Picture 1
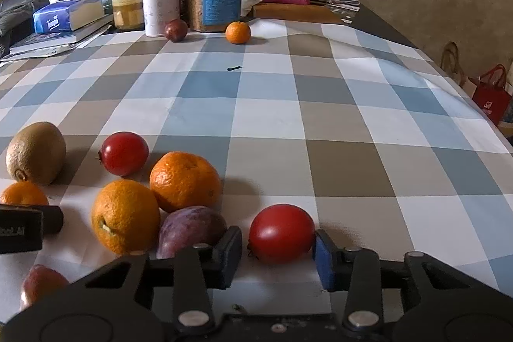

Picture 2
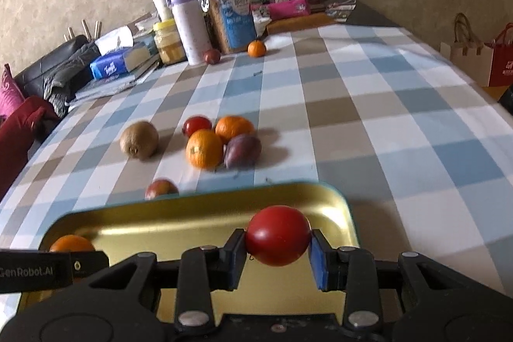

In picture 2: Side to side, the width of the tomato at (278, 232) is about 1.2 in.
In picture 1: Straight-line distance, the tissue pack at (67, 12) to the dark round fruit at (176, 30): 10.7 in.
